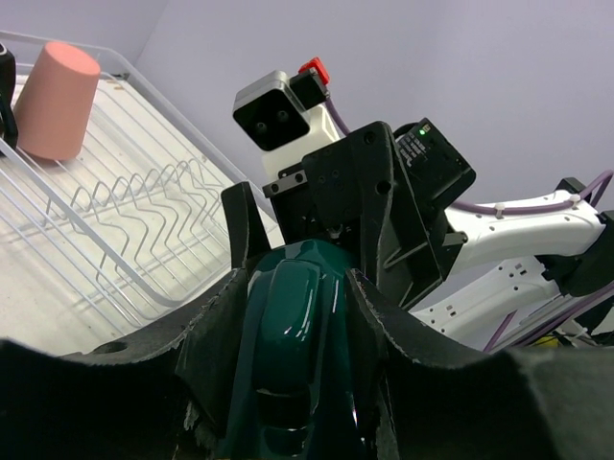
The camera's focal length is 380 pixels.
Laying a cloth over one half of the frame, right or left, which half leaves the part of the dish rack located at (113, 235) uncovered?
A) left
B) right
B
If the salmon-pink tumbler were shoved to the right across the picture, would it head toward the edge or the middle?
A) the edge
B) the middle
B
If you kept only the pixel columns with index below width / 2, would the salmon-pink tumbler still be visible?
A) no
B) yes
B
